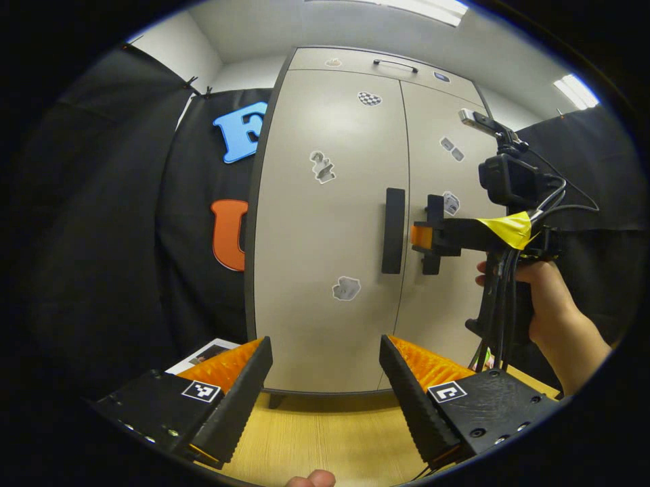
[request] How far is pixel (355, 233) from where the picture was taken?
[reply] The camera is 31.7 cm from pixel (355, 233).
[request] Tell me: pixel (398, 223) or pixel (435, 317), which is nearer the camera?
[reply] Pixel (398, 223) sits closer.
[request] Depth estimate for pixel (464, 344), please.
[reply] About 34.4 cm.
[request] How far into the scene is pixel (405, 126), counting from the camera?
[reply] 30.4 cm or so.
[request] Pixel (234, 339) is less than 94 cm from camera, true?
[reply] yes
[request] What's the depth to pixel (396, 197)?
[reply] Pixel (396, 197) sits about 28.5 cm away.
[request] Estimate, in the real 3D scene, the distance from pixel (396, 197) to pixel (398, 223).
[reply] About 4.2 cm apart.
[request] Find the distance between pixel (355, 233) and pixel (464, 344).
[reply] Roughly 36.5 cm in a straight line.
